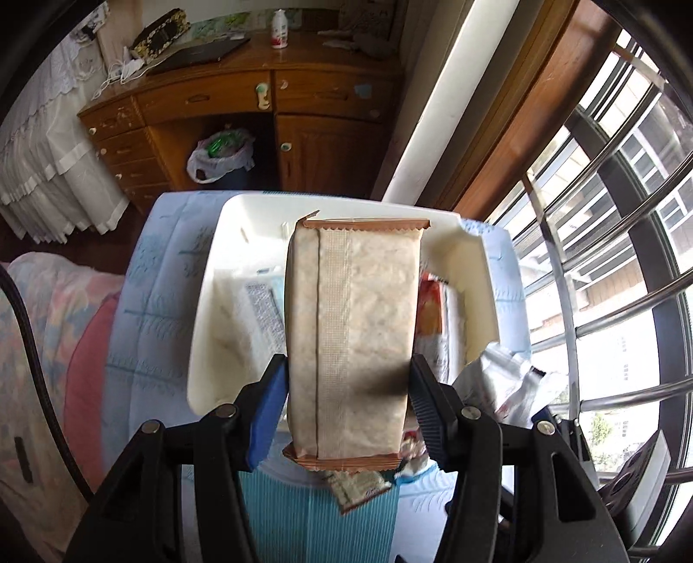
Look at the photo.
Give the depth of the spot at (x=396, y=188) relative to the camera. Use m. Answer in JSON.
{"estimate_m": 0.634}
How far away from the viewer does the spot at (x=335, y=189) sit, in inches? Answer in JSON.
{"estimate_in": 37.0}
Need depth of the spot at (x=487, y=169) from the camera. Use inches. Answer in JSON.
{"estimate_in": 18.2}
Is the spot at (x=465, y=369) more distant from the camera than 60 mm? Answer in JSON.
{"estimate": true}
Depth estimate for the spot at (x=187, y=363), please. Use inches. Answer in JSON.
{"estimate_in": 11.3}
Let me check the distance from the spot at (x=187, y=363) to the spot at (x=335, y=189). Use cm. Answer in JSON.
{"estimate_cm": 82.2}
